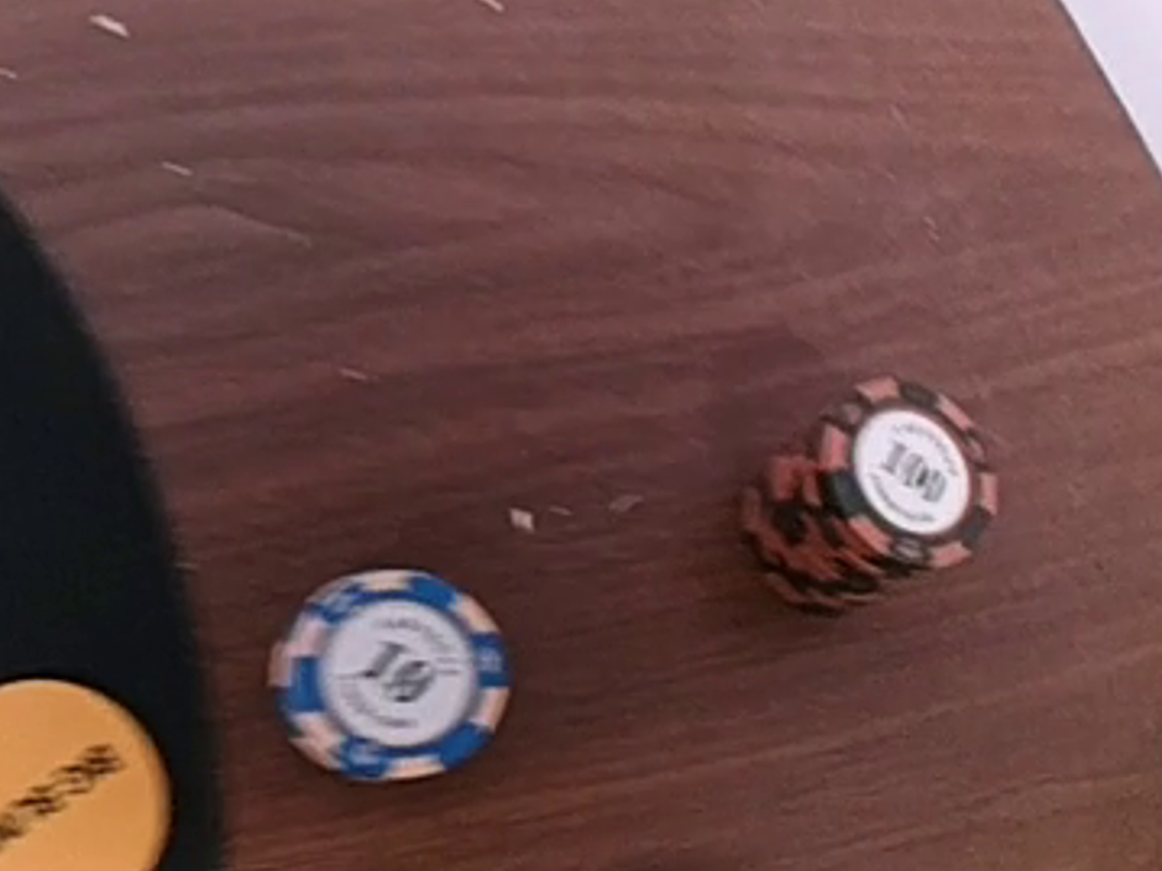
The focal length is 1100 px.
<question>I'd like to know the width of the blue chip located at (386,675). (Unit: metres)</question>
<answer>~0.045m</answer>
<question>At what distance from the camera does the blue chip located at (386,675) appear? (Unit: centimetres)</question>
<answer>~20.0cm</answer>
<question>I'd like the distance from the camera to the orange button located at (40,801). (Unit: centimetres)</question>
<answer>~19.0cm</answer>
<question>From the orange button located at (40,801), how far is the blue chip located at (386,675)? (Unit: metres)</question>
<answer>~0.072m</answer>
